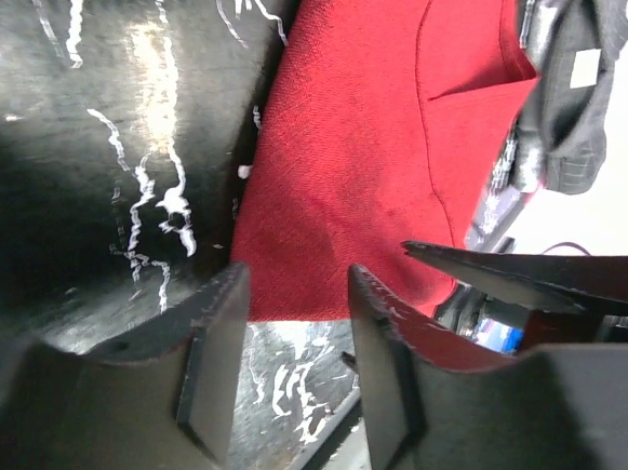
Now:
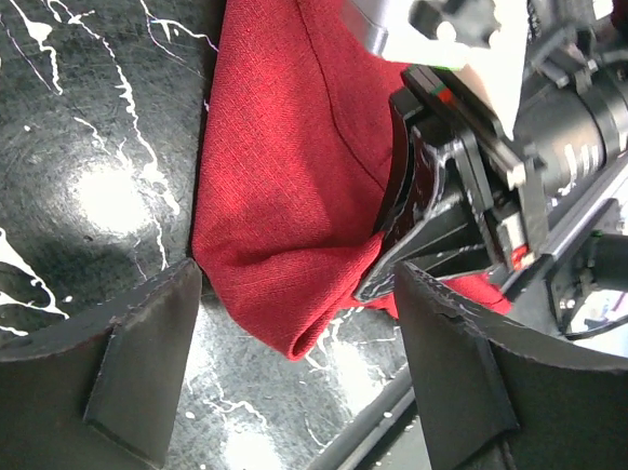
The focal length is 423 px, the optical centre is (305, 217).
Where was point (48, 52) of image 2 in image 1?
out of view
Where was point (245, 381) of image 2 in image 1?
hidden
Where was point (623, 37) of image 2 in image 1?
moved
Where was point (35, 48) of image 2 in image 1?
out of view
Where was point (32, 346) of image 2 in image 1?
on the gripper
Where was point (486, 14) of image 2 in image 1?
out of view
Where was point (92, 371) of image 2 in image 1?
on the gripper
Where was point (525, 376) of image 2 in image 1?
on the gripper
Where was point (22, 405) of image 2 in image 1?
on the gripper
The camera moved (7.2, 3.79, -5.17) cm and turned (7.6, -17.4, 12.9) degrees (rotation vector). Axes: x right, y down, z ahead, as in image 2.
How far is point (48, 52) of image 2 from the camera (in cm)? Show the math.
In image 1: out of view, so can't triangulate
Depth by eye ≈ 16.7 cm
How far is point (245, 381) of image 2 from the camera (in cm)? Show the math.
In image 1: hidden, so can't triangulate
Depth by eye ≈ 22.7 cm
